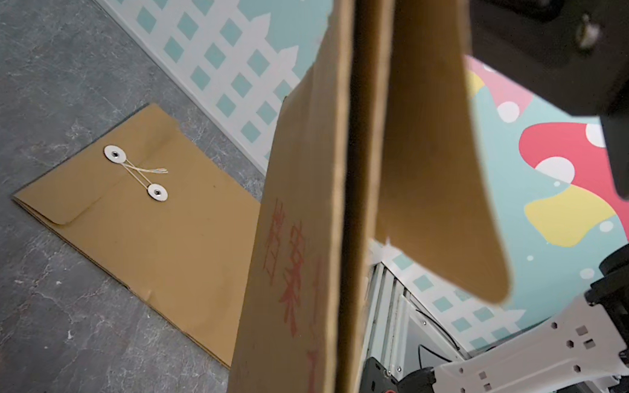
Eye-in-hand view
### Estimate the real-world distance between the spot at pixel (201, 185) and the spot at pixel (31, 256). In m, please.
0.230 m

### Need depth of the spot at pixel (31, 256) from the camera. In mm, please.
362 mm

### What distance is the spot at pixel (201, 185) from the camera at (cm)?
55.8 cm

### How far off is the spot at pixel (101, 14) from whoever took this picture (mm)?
615 mm

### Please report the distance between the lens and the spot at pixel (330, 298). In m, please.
0.070 m

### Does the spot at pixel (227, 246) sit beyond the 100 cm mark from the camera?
No

